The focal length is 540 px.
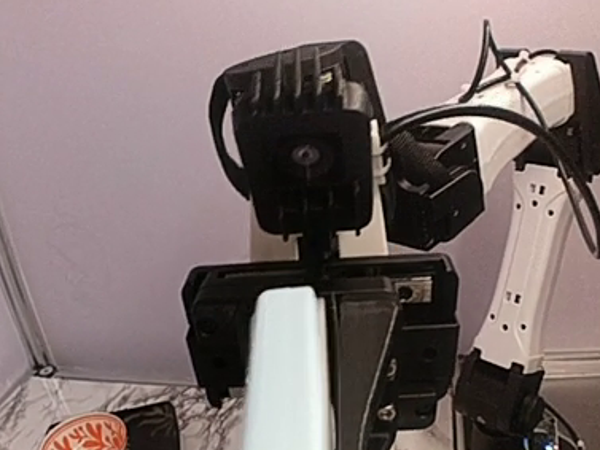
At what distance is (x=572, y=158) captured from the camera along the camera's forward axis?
0.44 meters

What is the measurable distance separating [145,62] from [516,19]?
0.48m

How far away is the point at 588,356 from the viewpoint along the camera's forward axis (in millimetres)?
680

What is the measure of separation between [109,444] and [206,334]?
1.717ft

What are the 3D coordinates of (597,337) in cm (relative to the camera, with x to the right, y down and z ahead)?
(43.3, 15.3, 68.6)

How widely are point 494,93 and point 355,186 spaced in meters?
0.27

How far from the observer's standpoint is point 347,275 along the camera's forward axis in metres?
0.20

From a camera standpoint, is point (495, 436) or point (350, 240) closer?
point (350, 240)

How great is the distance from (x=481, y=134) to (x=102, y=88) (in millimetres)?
567

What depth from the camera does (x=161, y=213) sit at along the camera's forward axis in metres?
0.77

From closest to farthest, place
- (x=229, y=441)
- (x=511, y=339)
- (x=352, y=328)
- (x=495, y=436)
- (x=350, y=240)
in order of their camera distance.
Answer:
1. (x=352, y=328)
2. (x=350, y=240)
3. (x=511, y=339)
4. (x=495, y=436)
5. (x=229, y=441)

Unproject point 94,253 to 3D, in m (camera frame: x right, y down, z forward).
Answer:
(-0.329, 0.042, 0.818)

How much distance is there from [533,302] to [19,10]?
0.79 metres

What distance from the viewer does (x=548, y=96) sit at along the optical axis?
1.299 feet

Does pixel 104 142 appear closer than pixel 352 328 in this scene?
No

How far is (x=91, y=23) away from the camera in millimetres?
688

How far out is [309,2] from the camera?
0.63 m

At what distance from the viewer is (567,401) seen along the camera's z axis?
614 millimetres

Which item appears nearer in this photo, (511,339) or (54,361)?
(511,339)

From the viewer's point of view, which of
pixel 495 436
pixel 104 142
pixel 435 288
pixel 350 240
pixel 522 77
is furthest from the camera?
pixel 104 142

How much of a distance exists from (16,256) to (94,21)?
43.6 cm

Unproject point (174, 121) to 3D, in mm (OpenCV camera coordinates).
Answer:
(-171, -144, 716)

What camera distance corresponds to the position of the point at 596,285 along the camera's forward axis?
663 mm
